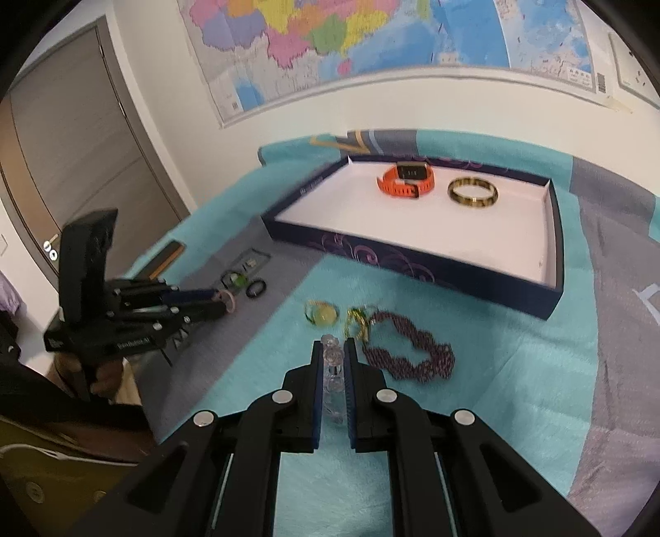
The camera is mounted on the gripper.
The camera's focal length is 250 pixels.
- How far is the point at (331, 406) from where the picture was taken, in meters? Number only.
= 0.135
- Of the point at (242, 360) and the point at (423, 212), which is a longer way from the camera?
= point at (423, 212)
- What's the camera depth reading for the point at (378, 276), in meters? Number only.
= 0.208
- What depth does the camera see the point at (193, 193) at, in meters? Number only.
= 1.213
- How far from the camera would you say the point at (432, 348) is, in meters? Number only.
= 0.150
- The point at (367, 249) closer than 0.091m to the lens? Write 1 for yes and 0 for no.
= 0
